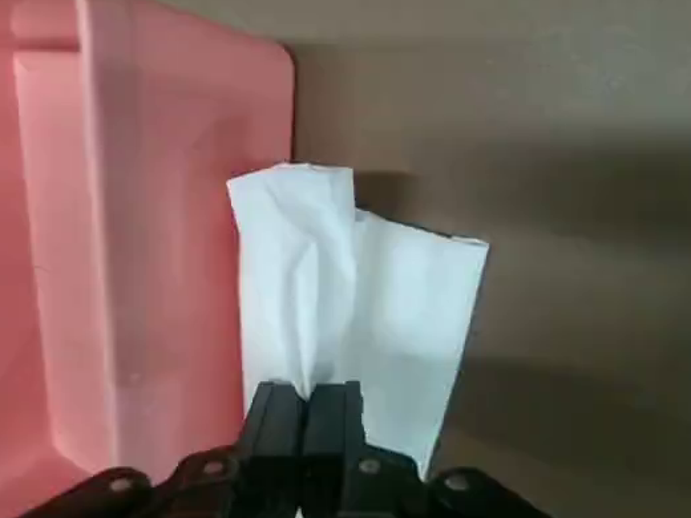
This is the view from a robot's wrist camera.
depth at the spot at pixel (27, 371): 0.373 m.
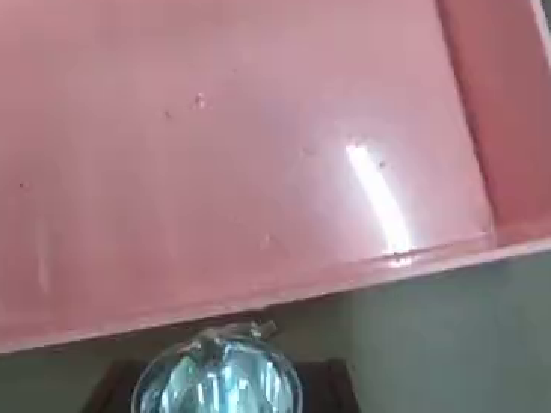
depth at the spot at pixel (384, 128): 0.332 m.
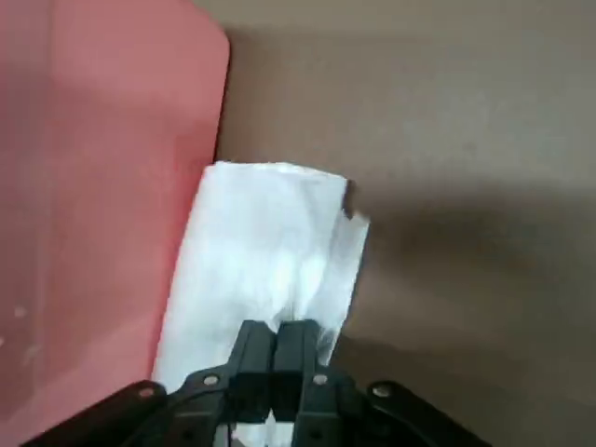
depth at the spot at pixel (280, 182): 0.163 m.
